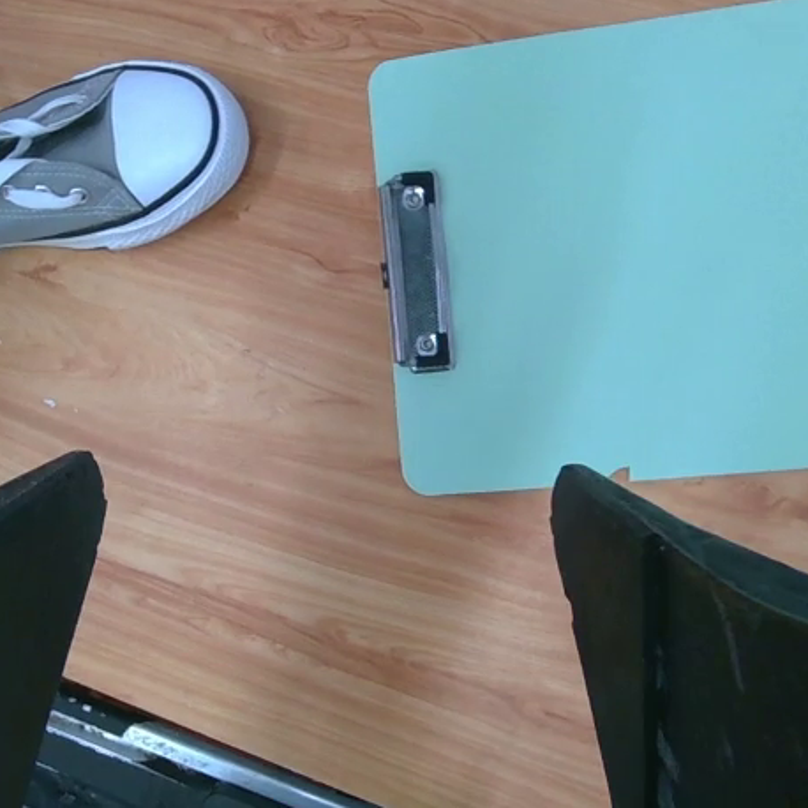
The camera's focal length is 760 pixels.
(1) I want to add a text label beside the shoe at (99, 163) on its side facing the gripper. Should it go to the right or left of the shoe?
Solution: right
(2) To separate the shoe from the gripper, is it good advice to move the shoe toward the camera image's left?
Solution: yes
